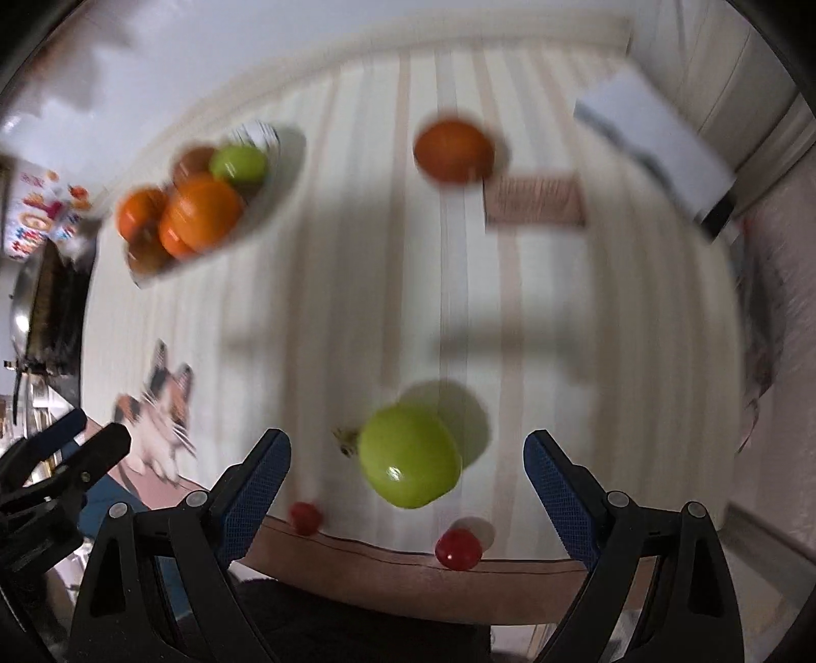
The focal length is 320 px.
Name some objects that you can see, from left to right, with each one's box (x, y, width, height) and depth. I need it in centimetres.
- fruit bowl: [116, 121, 165, 167]; 19.4 cm
- orange fruit: [158, 216, 38, 45]; 23.0 cm
- orange fruit: [162, 174, 82, 79]; 19.7 cm
- reddish-brown round fruit: [172, 145, 44, 42]; 22.2 cm
- green lime: [209, 144, 59, 40]; 20.9 cm
- small red ball: [289, 502, 34, 35]; 19.4 cm
- green pomegranate: [356, 403, 106, 105]; 15.2 cm
- reddish-brown round fruit: [414, 118, 81, 67]; 16.9 cm
- small red ball: [435, 528, 48, 43]; 15.8 cm

